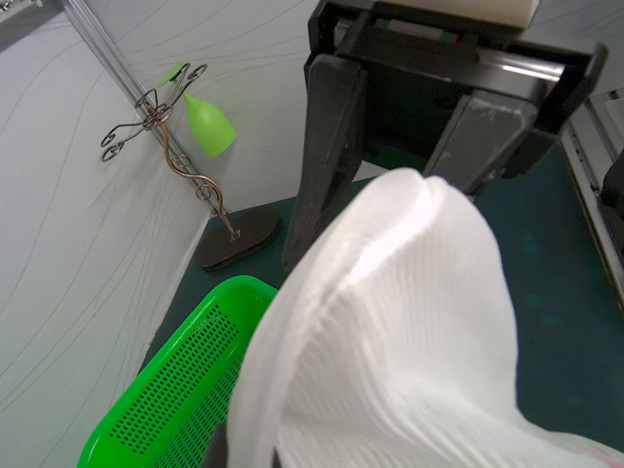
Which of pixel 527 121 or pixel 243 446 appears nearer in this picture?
pixel 243 446

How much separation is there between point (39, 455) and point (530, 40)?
2.352ft

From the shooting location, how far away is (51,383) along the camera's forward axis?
1.663 feet

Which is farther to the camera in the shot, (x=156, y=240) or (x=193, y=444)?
(x=156, y=240)

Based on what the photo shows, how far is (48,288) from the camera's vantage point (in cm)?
52.5

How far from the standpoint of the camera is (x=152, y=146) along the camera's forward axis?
2.623 ft

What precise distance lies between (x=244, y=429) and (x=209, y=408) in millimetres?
518

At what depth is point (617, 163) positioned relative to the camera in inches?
15.78

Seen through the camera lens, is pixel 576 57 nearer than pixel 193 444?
Yes

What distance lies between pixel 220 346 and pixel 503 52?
1.754 feet

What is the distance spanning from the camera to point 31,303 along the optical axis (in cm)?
49.4

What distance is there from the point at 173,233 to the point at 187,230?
5.5 centimetres

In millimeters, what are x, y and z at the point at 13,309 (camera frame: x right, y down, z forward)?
(-466, 111, 469)

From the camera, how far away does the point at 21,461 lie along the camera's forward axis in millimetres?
447

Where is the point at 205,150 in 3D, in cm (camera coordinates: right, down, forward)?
(-23.3, -17.0, 73.5)

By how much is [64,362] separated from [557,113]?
0.687 metres

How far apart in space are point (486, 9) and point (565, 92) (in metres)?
0.038

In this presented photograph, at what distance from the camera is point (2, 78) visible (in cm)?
50.5

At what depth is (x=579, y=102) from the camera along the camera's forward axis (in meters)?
0.141

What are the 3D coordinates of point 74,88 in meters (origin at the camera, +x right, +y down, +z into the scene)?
(-0.470, -0.273, 0.628)

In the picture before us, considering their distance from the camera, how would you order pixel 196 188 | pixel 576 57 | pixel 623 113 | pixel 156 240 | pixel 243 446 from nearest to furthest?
pixel 243 446 < pixel 576 57 < pixel 623 113 < pixel 156 240 < pixel 196 188

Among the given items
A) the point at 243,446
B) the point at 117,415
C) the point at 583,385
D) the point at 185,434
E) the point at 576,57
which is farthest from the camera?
the point at 185,434

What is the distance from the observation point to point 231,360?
57.3 centimetres
